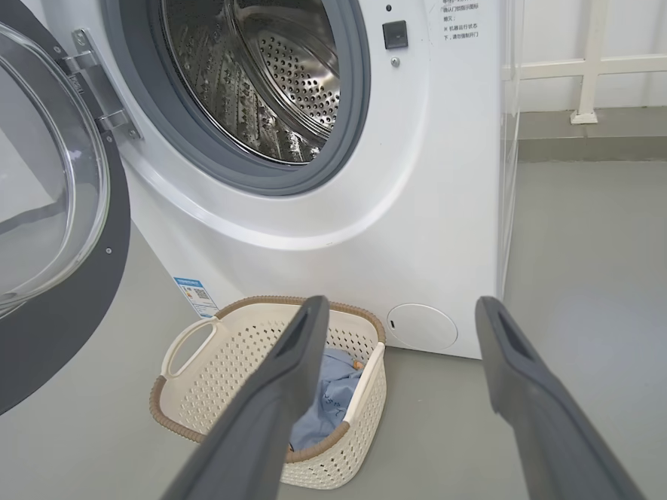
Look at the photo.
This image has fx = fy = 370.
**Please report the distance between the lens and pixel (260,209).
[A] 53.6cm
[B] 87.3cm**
A

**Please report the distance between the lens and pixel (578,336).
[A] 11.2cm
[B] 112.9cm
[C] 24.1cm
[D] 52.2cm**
D

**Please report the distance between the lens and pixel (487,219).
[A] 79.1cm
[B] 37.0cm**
B

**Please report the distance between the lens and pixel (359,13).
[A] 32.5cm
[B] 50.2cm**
A

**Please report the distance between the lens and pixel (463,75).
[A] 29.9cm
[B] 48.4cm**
A

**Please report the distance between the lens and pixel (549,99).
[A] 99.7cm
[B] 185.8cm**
A

